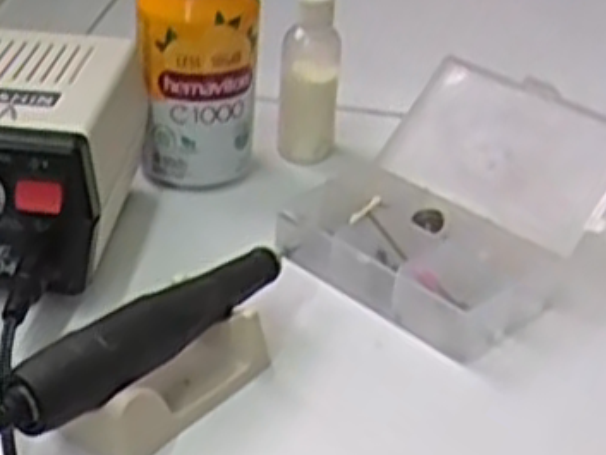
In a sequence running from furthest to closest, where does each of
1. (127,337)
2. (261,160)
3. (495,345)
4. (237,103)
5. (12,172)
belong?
(261,160) > (237,103) > (495,345) > (12,172) > (127,337)

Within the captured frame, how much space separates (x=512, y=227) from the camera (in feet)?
1.75

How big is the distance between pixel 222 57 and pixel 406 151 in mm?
115

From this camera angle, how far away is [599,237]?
1.714ft

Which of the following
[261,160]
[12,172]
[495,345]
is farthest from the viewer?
[261,160]

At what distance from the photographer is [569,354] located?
519 mm

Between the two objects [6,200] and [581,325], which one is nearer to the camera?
[6,200]

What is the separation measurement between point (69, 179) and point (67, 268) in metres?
0.04

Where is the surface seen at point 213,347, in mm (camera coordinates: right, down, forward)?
(-37, 50, 465)

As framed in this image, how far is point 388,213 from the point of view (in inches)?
20.90

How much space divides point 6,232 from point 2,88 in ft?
0.22

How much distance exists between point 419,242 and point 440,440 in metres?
0.09

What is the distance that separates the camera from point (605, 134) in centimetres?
53.0

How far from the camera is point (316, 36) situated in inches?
23.20

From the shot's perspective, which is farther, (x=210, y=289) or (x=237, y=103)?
(x=237, y=103)

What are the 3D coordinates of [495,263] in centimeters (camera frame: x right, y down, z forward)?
(8.7, 1.6, 51.9)

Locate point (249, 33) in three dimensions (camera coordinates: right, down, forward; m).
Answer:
(-0.026, -0.096, 0.552)

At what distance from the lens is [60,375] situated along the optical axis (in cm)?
38.4

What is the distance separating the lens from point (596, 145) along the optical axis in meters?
0.54

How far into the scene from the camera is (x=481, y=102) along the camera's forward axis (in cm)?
58.7

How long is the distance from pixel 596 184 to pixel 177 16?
215 millimetres

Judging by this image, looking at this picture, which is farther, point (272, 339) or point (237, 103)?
point (237, 103)

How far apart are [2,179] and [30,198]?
14mm
